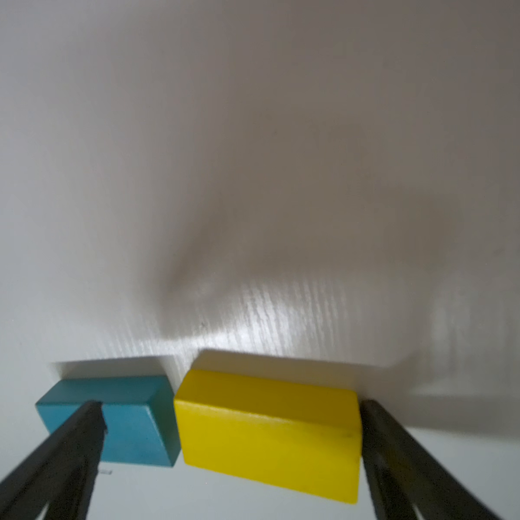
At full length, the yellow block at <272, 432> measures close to 5.7 cm.
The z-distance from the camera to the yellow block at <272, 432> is 9.0 cm.
